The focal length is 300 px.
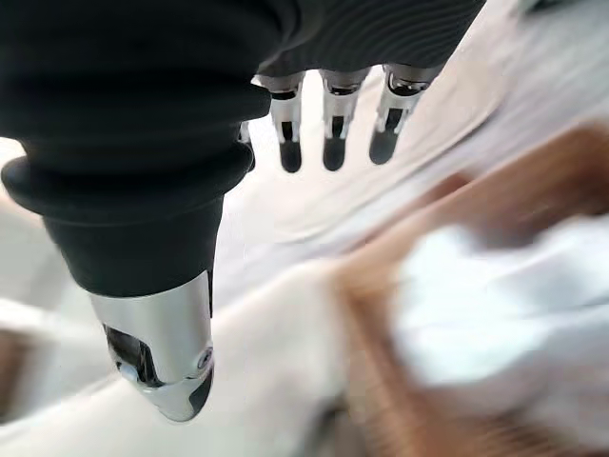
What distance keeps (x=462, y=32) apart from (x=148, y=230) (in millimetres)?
101

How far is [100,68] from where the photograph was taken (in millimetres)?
43

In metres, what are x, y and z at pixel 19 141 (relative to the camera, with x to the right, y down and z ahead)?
(-0.044, -0.016, 0.048)

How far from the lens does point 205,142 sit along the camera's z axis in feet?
0.20

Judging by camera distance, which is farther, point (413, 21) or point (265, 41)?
point (413, 21)

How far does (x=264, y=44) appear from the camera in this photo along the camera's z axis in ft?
0.19

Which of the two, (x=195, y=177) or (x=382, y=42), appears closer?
(x=195, y=177)

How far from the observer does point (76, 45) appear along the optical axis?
1.60 inches

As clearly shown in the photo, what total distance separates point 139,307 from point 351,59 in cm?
8.9

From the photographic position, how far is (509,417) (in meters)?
0.35

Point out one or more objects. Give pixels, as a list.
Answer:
- white cloth (495, 306)

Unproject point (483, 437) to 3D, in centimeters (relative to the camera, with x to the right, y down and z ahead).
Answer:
(22.7, 22.9, 35.5)

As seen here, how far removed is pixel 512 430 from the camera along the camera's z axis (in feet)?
1.13

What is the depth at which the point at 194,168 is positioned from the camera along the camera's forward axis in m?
0.06

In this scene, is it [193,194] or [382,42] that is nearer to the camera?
[193,194]

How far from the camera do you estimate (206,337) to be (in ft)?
0.28

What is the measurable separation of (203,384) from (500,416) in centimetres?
41.6

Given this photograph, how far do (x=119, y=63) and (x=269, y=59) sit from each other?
3.2 cm
